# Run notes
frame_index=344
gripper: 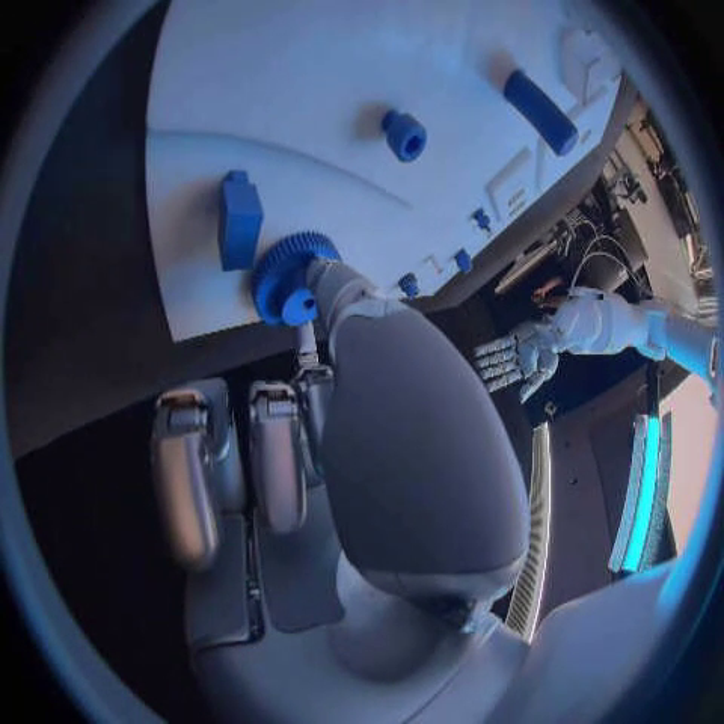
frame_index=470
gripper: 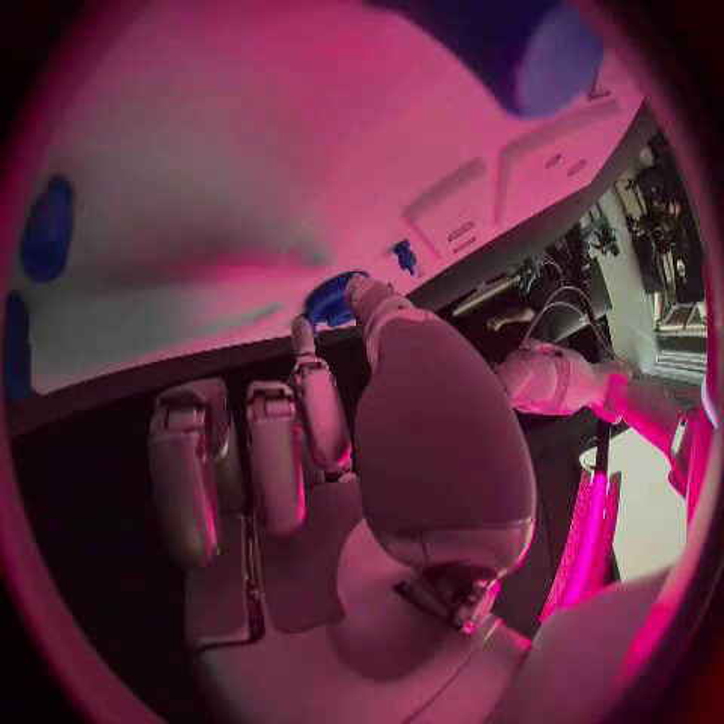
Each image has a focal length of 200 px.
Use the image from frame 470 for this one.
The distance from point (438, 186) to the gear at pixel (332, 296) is 9.6 centimeters.
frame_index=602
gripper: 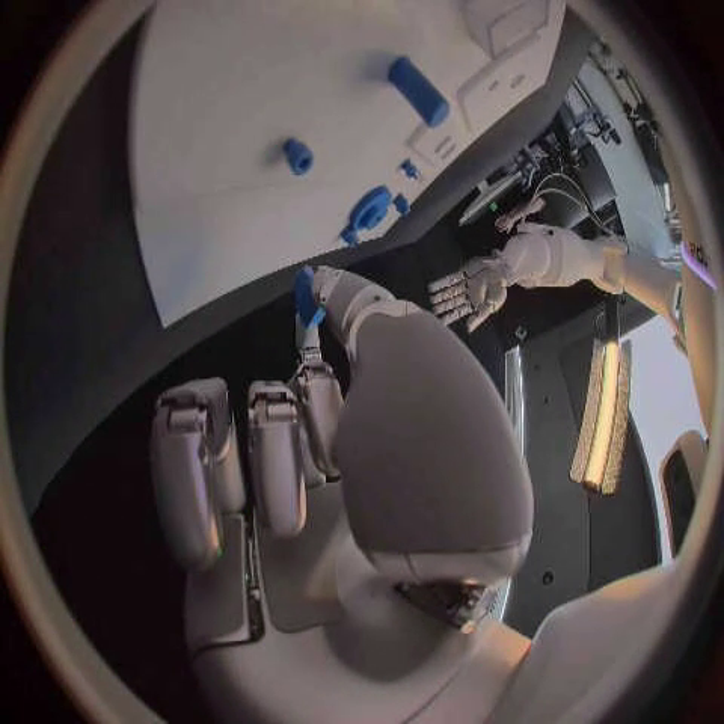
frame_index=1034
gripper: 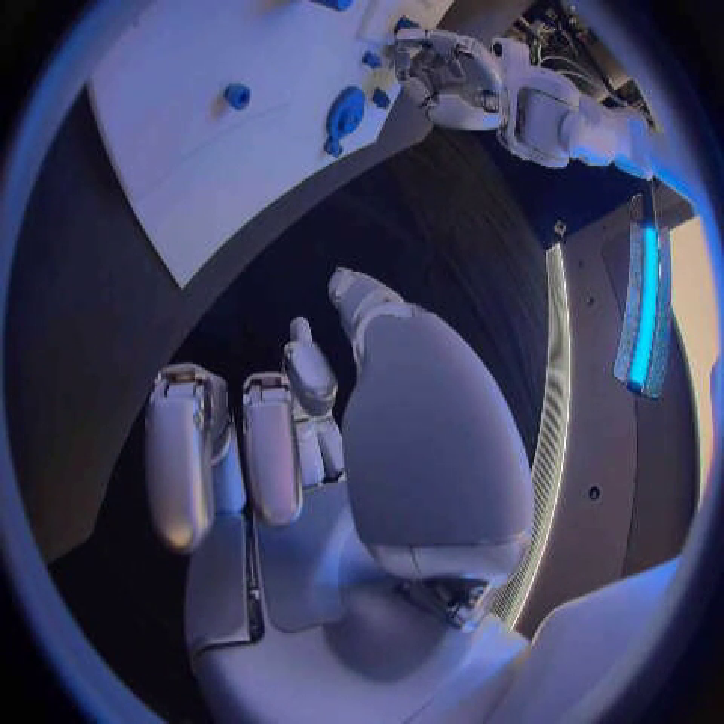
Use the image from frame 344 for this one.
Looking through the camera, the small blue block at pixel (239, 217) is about 5.4 centimeters away.
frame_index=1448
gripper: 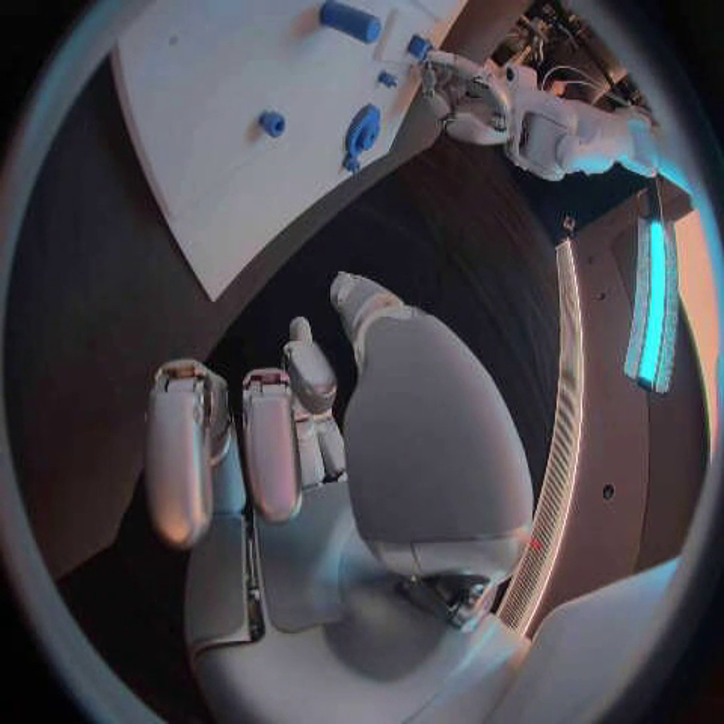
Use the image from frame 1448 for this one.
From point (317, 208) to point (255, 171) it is 18.0 centimeters.
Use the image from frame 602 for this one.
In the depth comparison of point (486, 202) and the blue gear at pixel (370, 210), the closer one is the blue gear at pixel (370, 210).
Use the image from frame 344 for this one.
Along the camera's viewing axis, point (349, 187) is 8.9 centimeters out.
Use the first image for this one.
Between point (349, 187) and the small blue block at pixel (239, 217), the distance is 6.0 centimeters.
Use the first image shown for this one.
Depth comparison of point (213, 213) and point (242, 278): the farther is point (242, 278).
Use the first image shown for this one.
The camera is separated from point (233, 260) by 6.6 centimeters.
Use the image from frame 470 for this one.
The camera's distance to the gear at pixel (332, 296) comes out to 15.3 centimeters.
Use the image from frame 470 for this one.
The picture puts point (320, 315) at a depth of 17.5 centimeters.
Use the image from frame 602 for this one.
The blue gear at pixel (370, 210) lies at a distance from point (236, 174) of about 18.4 centimeters.
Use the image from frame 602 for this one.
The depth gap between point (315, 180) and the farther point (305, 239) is 7.5 centimeters.
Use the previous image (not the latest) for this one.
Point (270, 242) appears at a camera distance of 29.5 centimeters.
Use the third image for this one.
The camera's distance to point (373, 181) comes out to 19.0 centimeters.
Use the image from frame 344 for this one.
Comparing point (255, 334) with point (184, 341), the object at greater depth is point (255, 334).
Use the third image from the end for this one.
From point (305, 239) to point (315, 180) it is 7.9 centimeters.
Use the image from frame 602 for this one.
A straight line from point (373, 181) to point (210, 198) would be 17.1 centimeters long.
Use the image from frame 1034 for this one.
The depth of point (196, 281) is 18.9 centimeters.
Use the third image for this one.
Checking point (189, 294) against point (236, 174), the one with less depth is point (236, 174).
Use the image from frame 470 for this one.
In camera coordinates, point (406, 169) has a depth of 7.6 centimeters.
